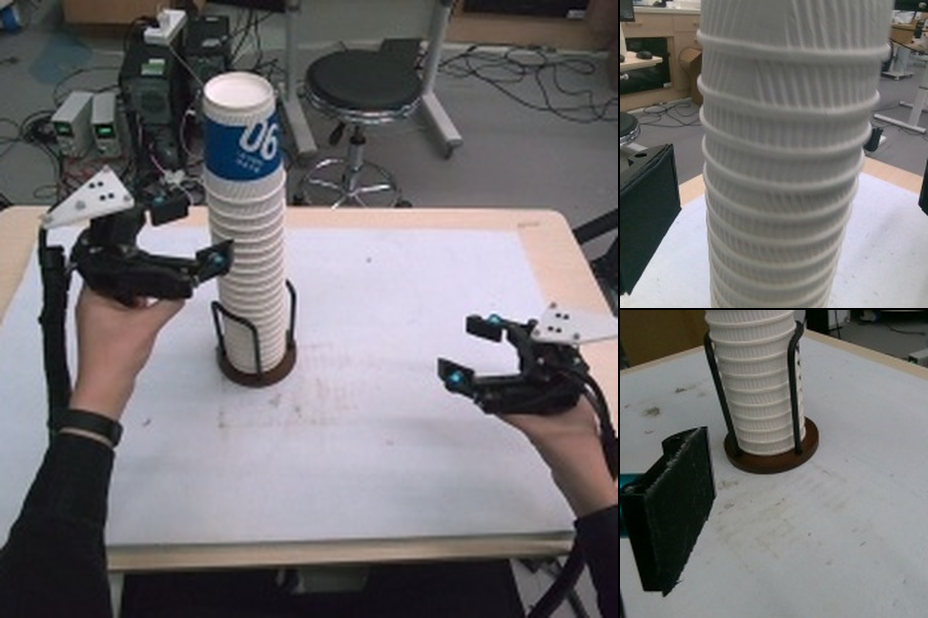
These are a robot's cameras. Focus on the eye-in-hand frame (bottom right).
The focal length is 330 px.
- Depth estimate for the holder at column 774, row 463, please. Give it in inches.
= 13.1
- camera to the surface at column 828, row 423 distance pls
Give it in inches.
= 15.6
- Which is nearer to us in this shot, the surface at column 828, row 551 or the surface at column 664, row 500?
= surface at column 664, row 500
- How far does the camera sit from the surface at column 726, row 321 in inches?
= 10.3
